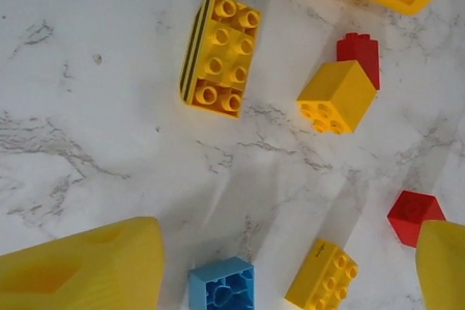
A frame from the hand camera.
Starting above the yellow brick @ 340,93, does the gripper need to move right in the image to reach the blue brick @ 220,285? no
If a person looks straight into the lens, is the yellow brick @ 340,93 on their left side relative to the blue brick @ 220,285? yes
